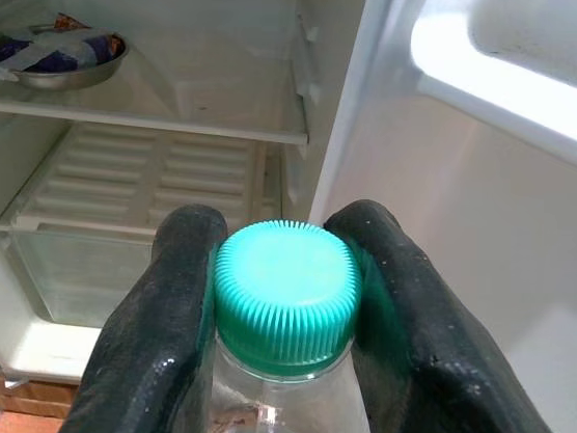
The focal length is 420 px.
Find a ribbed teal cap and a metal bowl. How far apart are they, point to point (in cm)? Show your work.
Ribbed teal cap: at (287, 276), depth ≈ 7.6 cm
Metal bowl: at (80, 79), depth ≈ 46.4 cm
Gap across the image ≈ 24.8 cm
Depth gap = 46.4 - 7.6 = 38.8 cm
Total distance = √(gap across the image² + depth gap²) = √(24.8² + 38.8²) = 46.0 cm
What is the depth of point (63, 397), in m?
0.69
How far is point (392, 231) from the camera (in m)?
0.08
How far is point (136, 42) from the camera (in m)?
0.61
